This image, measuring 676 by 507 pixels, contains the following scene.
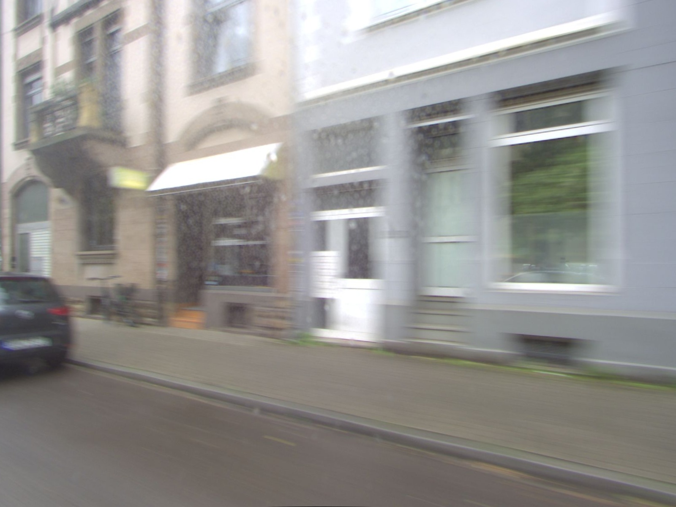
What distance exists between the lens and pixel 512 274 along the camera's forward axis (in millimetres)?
6062

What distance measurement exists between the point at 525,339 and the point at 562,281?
2.99 feet

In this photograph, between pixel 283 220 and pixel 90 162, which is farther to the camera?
pixel 90 162

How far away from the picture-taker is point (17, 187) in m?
13.0

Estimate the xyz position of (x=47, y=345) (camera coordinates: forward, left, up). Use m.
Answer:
(5.65, 4.11, -1.25)

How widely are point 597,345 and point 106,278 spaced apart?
9.95 m

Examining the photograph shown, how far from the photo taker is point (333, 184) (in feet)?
23.5

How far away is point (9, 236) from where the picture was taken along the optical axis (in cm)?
1315

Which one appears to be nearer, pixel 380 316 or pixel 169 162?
pixel 380 316

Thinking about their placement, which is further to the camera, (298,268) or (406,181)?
(298,268)

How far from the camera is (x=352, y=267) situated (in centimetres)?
719

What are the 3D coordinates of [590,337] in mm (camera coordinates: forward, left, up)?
(5221, -3080, -992)

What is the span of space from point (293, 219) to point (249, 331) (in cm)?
223

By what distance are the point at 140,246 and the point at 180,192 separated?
61.3 inches

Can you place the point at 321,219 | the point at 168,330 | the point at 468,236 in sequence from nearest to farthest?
the point at 468,236 < the point at 321,219 < the point at 168,330

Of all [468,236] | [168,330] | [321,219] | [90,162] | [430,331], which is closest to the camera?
[430,331]

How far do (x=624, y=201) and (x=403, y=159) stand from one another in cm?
291

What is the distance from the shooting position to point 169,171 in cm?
891

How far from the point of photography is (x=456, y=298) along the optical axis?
22.7 feet

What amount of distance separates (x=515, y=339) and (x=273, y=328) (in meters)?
4.07

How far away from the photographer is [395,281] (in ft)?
21.5

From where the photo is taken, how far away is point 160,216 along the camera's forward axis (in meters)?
9.23

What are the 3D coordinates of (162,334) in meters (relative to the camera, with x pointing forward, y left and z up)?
(8.14, 3.51, -1.56)
